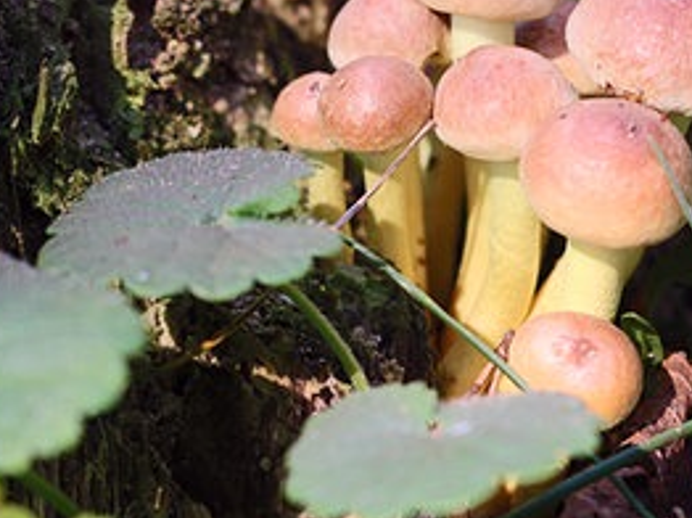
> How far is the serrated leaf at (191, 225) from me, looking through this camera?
The range from the camera to the serrated leaf at (191, 225) is 29.2 cm.
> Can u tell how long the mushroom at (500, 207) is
Lengthwise, the mushroom at (500, 207) comes in at around 5.7 cm.
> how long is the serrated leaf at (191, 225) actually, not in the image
The estimate for the length of the serrated leaf at (191, 225) is 4.2 cm.
